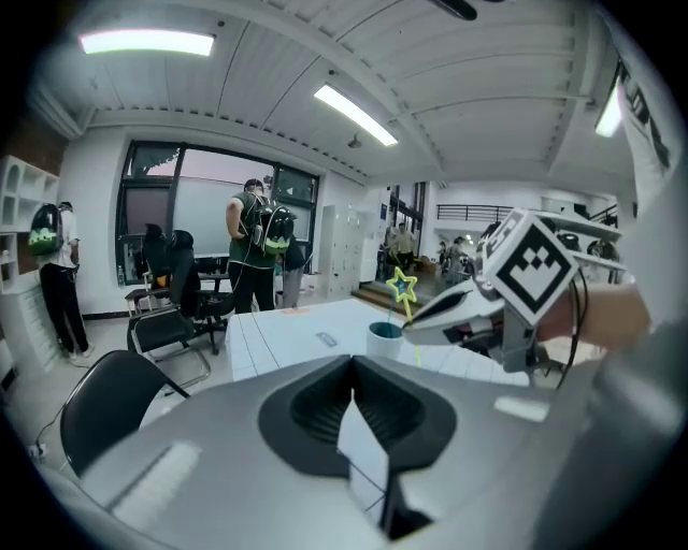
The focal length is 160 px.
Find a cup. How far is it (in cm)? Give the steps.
Position in the image: (385, 339)
Edges: (366, 336), (402, 342)
Size in the image = √((402 − 366)² + (342 − 336)²) = 36 px
Physical size ≈ 7.2 cm
Depth = focal length × physical size / size in the image = 160 × 7.2 / 36 = 32.0 cm
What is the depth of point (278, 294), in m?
2.55
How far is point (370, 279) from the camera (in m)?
3.86
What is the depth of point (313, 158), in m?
2.65
